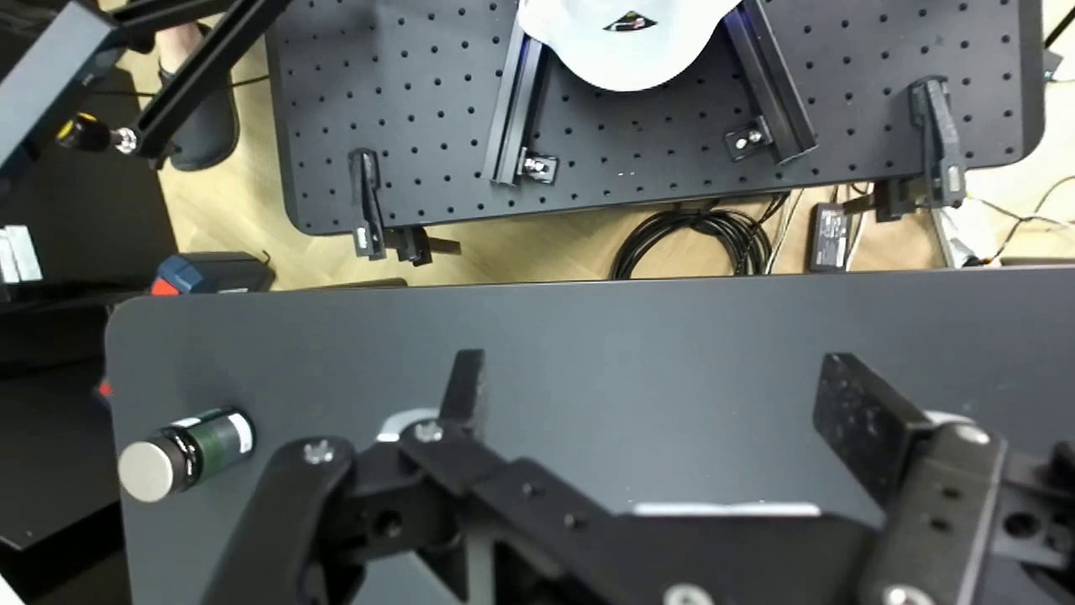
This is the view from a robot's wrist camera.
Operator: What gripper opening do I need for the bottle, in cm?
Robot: Close to 6.2 centimeters.
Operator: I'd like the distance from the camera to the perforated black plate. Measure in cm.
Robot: It's roughly 59.9 centimeters from the lens.
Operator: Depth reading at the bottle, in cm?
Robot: Its depth is about 57.9 centimeters.
